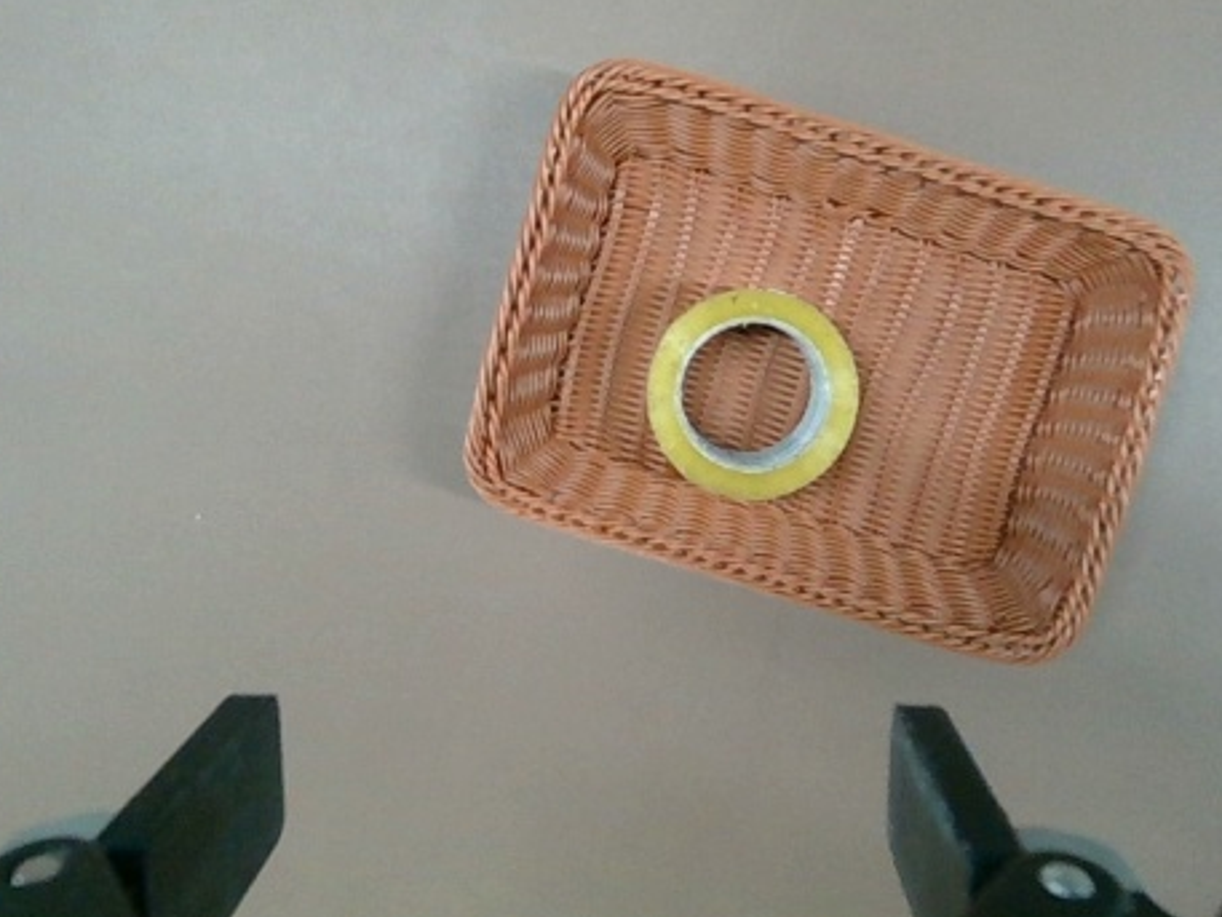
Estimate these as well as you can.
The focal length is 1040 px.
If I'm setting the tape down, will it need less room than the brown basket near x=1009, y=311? yes
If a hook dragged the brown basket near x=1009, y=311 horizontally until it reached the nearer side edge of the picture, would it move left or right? right
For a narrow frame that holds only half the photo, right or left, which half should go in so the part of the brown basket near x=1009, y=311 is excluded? left
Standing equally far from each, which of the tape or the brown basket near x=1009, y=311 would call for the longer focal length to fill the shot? the tape
